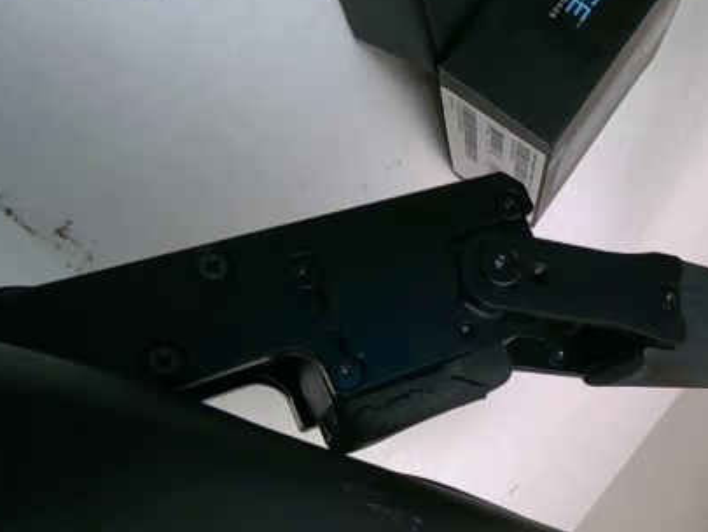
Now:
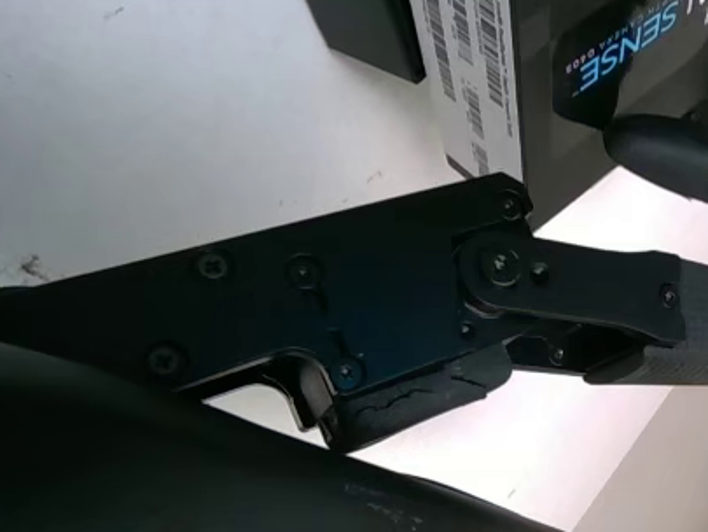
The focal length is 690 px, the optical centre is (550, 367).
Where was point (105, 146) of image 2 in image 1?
[140, 118]
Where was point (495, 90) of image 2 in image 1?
moved
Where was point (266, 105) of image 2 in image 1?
[293, 89]
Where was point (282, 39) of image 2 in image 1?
[311, 26]
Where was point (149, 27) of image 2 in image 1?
[187, 7]
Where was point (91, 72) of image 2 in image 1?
[131, 47]
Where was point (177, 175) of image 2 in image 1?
[205, 151]
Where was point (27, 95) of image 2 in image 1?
[70, 65]
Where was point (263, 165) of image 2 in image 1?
[287, 147]
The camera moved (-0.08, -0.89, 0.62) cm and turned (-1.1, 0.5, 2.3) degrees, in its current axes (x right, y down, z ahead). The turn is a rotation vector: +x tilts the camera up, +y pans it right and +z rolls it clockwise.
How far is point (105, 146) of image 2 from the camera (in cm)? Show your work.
Same point in image 1: (140, 118)
Lens distortion: small
Without the rotation = (140, 118) rotated by (1.1, -0.5, -2.3) degrees = (119, 119)
Disparity in y = 119 − 146 = -27 px
Pixels from centre = 119 − 367 = -248 px
Depth = (focal length × move down − pixels from centre × move ahead) / disparity = (690 × (-0.89) − (-248) × 0.62) / (-27) = (-614.1 − (-153.76)) / (-27) = -460.34 / (-27) = 17.0 cm
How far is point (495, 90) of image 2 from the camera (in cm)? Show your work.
Same point in image 1: it moved, so can't triangulate
Depth by eye ≈ 17.3 cm
